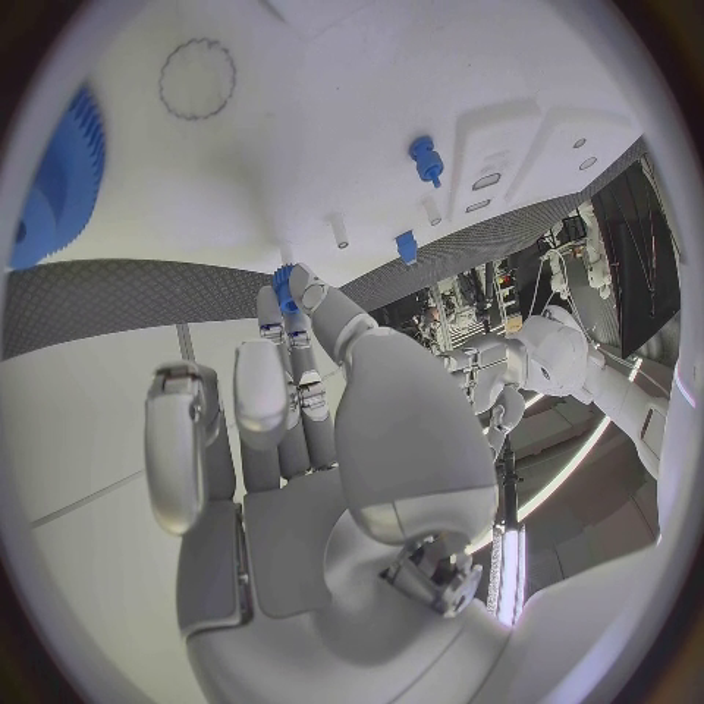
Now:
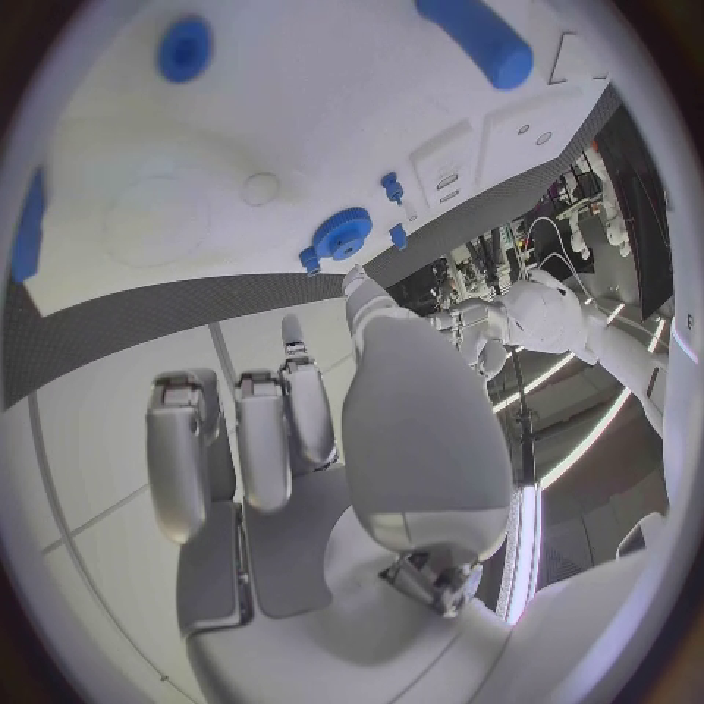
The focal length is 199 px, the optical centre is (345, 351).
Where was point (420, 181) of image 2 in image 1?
[459, 167]
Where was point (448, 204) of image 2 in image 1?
[472, 217]
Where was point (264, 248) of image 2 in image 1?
[215, 221]
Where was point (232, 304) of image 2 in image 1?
[183, 305]
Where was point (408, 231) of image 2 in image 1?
[421, 241]
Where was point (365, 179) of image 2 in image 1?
[393, 130]
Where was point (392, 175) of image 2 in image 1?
[427, 140]
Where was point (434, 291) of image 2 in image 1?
[417, 318]
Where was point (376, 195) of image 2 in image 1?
[398, 170]
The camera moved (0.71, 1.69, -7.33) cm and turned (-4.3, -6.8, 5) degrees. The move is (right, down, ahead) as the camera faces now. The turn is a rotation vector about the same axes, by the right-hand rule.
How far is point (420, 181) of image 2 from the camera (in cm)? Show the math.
Same point in image 1: (459, 167)
Lens distortion: too large to triangulate
Estimated depth ≈ 15.5 cm
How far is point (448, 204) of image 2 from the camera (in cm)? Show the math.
Same point in image 1: (472, 217)
Lens distortion: too large to triangulate
Estimated depth ≈ 22.8 cm
